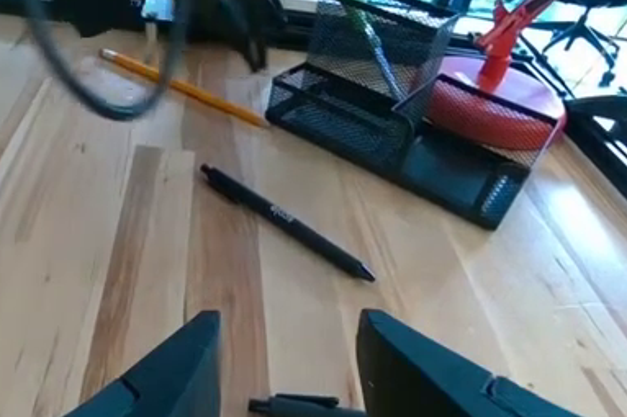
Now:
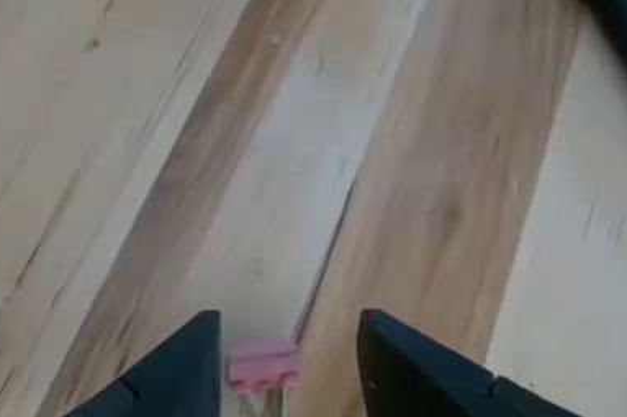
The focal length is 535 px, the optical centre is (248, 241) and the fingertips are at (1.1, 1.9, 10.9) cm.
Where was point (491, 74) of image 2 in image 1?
[227, 245]
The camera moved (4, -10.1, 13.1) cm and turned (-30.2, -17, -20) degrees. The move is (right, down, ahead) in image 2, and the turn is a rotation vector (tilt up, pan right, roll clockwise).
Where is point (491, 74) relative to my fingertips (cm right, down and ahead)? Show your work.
Same point in image 1: (227, 245)
Lens distortion: small
Corrected for the turn = (227, 245) rotated by (30.2, 17, 20) degrees = (456, -44)
Disparity in y = -44 − 74 = -118 px
Pixels from centre = -44 − 241 = -285 px
Depth = (focal length × move down − pixels from centre × move ahead) / disparity = (535 × (-10.1) − (-285) × 13.1) / (-118) = (-5403.5 − (-3733.5)) / (-118) = -1670 / (-118) = 14.2 cm
Right of the camera = (x − centre x) × depth / focal length = (491 − 248) × 14.2 / 535 = 6.4 cm
Down from the camera = (y − centre y) × depth / focal length = (74 − 241) × 14.2 / 535 = -4.4 cm
From the fingertips = (right, down, depth) − fingertips = (6.4, -4.4, 14.2) − (1.1, 1.9, 10.9) = (5.3, -6.3, 3.3) cm
Between the fingers? no
